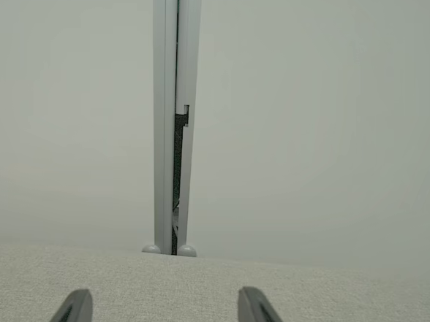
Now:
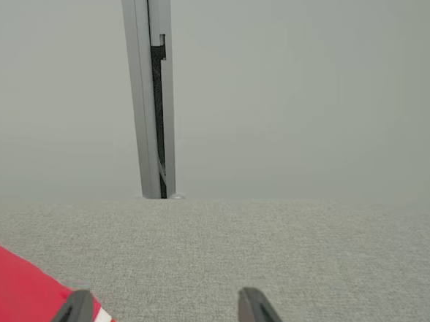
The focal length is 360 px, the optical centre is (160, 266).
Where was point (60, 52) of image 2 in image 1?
[92, 112]
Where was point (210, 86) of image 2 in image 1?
[226, 152]
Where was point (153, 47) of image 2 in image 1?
[177, 115]
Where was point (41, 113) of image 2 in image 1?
[67, 163]
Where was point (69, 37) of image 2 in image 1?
[101, 99]
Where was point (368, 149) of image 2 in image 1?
[369, 220]
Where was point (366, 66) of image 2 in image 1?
[369, 147]
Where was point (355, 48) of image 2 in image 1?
[361, 131]
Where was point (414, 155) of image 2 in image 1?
[412, 229]
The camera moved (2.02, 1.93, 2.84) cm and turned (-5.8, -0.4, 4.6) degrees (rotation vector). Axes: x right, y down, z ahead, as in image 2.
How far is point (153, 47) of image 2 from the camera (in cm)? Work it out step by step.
In image 1: (177, 115)
Lens distortion: small
Corrected for the turn = (177, 115) rotated by (5.8, 0.4, -4.6) degrees = (166, 69)
Disparity in y = 69 - 47 = 22 px
Pixels from centre = 69 - 266 = -197 px
Depth = (focal length × move down - pixels from centre × move ahead) / disparity = (360 × 1.93 - (-197) × 2.84) / 22 = (694.8 - (-559.48)) / 22 = 1254.28 / 22 = 57.0 cm
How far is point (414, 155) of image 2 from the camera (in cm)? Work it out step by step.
In image 1: (412, 229)
Lens distortion: small
Corrected for the turn = (412, 229) rotated by (5.8, 0.4, -4.6) degrees = (415, 171)
Disparity in y = 171 - 155 = 16 px
Pixels from centre = 171 - 266 = -95 px
Depth = (focal length × move down - pixels from centre × move ahead) / disparity = (360 × 1.93 - (-95) × 2.84) / 16 = (694.8 - (-269.8)) / 16 = 964.6 / 16 = 60.3 cm
